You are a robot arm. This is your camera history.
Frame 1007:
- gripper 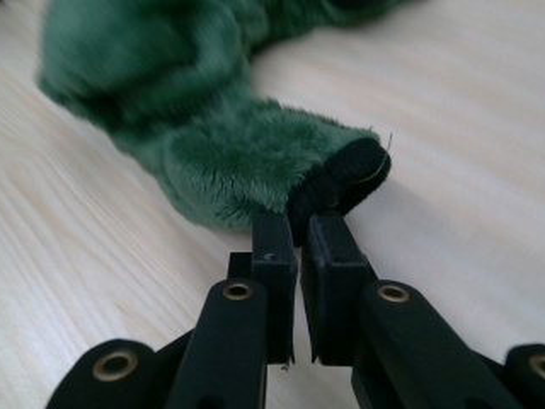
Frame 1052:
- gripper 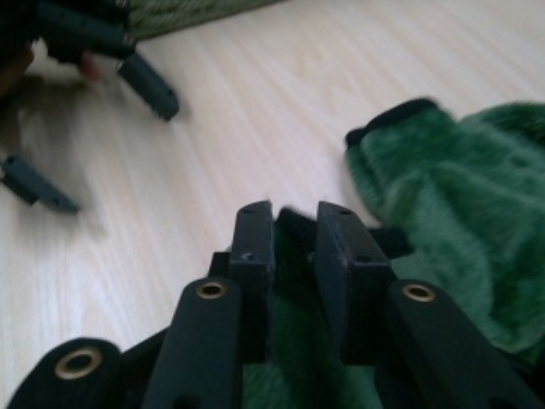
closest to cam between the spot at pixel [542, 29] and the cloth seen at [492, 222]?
cloth seen at [492, 222]
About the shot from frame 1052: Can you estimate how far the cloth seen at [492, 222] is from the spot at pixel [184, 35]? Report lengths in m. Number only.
0.247
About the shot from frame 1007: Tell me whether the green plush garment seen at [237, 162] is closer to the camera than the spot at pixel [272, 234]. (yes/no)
No.
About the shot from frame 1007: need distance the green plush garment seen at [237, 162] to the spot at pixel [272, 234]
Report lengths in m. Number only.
0.048
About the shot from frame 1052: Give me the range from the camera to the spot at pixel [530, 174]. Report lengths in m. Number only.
0.162
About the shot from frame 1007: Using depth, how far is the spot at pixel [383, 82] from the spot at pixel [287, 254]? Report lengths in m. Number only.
0.146
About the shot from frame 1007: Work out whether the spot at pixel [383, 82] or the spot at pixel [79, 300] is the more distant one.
spot at pixel [383, 82]
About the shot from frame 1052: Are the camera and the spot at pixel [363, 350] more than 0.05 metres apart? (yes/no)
Yes.
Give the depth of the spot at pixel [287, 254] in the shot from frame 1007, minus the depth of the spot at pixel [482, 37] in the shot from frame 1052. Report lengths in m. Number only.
-0.198
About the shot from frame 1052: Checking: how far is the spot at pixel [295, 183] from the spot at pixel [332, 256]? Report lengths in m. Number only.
0.125
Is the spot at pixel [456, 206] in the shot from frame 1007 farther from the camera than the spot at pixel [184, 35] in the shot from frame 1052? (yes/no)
No.
